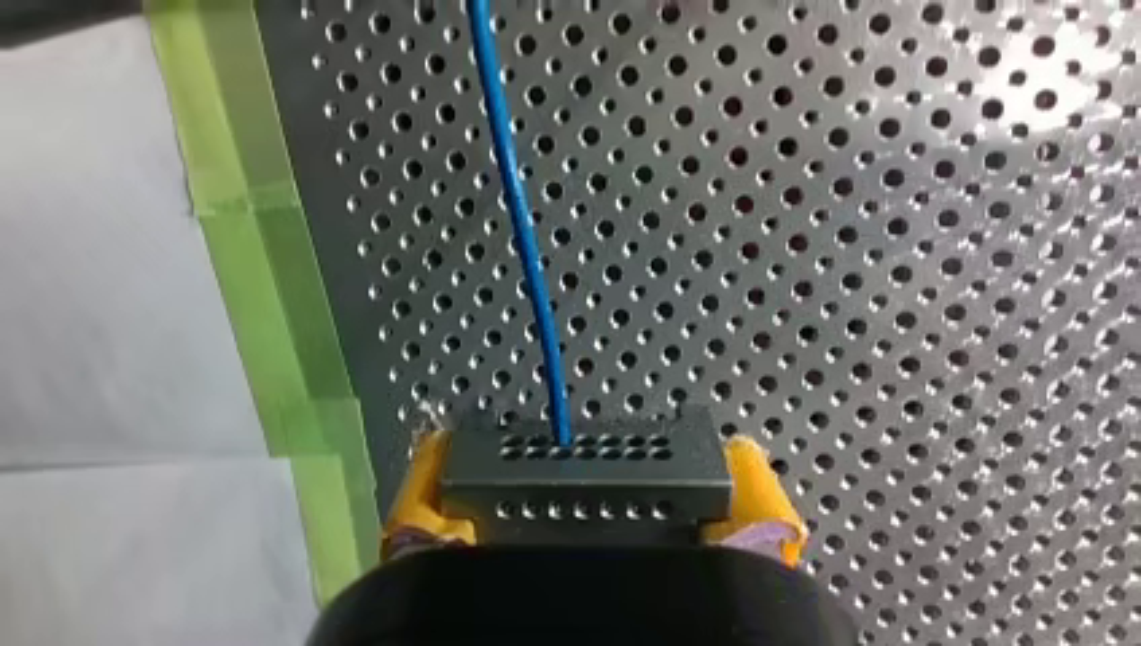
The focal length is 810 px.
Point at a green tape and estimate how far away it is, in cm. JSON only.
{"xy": [203, 30], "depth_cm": 35.6}
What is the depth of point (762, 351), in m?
0.36
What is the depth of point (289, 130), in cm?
36.3
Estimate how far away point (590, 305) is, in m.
0.37
